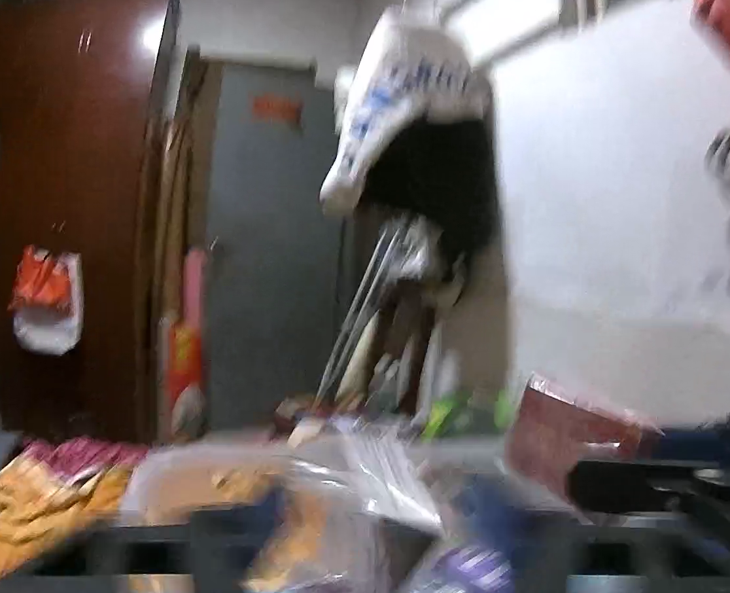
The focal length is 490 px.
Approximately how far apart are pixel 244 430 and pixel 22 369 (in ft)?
4.237

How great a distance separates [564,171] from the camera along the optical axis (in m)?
1.077

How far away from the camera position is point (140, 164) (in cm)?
208.4

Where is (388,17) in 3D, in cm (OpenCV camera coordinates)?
(6.0, -79.3, 121.2)

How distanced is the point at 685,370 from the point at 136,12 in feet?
8.706

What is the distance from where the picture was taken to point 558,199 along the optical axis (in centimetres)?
109.5

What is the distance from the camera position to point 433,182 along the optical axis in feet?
4.141

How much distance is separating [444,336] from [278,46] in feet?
7.306

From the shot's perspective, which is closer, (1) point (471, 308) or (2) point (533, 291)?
(2) point (533, 291)

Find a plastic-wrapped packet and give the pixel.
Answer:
[379,484]

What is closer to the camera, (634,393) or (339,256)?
(634,393)

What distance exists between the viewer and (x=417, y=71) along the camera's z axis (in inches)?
48.98

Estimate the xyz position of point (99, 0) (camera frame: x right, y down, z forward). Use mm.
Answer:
(-1343, -1584, 1889)

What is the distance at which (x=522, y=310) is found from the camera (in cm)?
121.2

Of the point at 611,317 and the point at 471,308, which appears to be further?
the point at 471,308

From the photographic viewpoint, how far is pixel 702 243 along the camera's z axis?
707 millimetres

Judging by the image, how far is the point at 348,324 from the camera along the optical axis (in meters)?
2.014

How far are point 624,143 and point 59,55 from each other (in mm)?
2443
